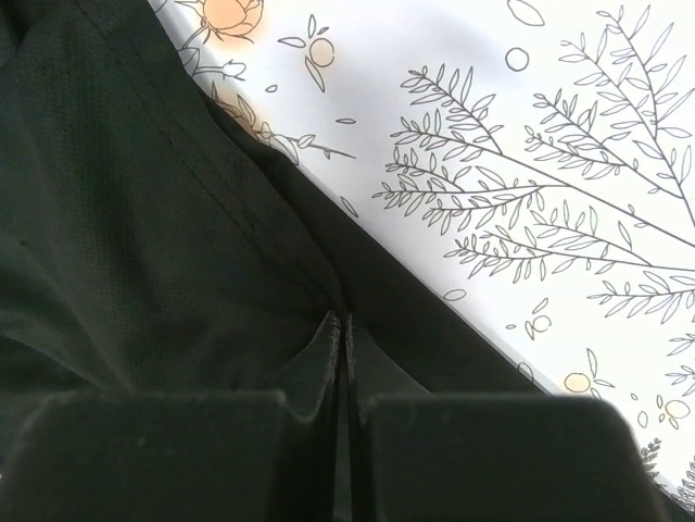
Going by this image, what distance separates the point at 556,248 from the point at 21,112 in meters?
0.17

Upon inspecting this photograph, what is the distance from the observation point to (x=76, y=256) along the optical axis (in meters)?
0.14

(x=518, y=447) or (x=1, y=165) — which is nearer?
(x=518, y=447)

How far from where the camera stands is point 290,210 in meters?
0.14

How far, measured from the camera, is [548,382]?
14.9 cm

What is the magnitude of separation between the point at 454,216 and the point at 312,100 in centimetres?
5.7

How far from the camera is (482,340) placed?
145mm

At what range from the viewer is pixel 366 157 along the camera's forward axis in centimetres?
13.3

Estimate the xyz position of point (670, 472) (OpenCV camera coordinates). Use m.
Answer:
(0.117, 0.075, 0.153)

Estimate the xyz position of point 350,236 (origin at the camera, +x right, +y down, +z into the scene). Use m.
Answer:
(0.001, -0.010, 0.139)

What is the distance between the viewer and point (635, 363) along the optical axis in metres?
0.14

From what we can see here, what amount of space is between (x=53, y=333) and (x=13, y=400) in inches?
1.82

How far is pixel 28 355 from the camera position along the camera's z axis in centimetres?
16.6

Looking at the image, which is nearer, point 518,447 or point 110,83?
point 518,447

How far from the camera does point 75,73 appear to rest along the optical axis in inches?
4.94

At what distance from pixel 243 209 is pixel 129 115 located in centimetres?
4.5

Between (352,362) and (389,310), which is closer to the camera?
(352,362)
